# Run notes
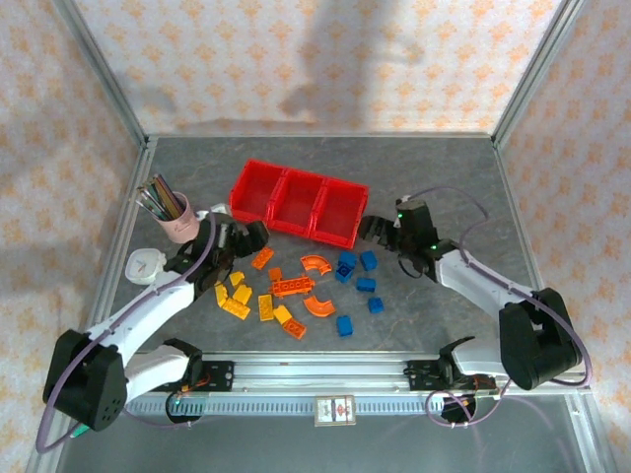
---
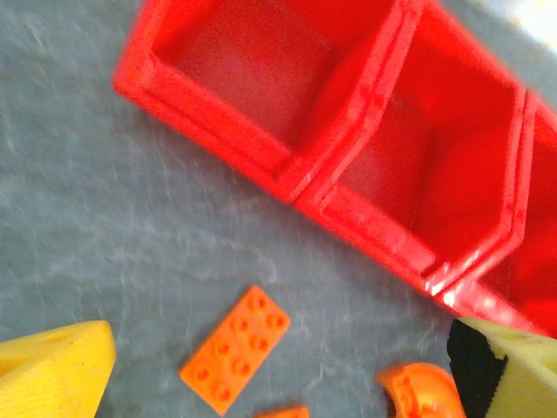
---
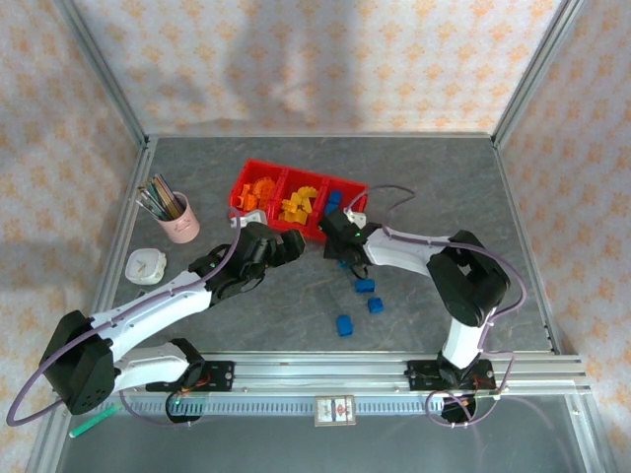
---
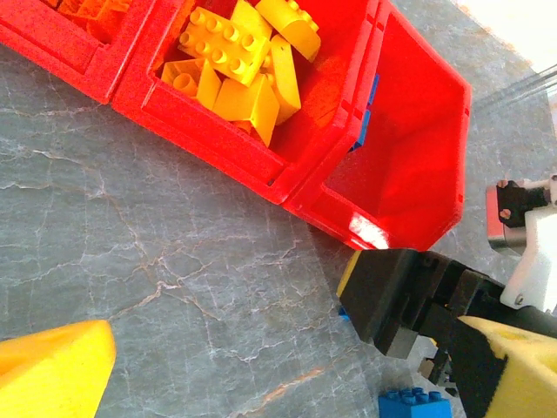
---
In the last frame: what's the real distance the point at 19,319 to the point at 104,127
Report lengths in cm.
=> Around 11.6 cm, point to point.
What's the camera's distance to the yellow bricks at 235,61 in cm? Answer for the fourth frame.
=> Roughly 21.6 cm.
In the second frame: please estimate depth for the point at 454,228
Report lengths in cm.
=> Roughly 24.0 cm from the viewpoint.
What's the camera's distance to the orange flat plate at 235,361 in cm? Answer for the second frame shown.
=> The depth is 18.8 cm.
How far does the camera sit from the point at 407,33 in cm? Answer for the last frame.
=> Roughly 27.5 cm.
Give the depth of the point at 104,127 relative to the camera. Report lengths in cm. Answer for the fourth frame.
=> Approximately 21.2 cm.
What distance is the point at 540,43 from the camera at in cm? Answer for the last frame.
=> The point at 540,43 sits about 62.0 cm away.
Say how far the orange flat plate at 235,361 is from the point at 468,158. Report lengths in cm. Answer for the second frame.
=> About 23.0 cm, straight-line.
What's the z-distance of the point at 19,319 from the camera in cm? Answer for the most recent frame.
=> Looks like 17.0 cm.
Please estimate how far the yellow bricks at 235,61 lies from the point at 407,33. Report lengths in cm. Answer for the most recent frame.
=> About 15.3 cm.
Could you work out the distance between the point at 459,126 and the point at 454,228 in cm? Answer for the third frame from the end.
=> Somewhere around 11.2 cm.
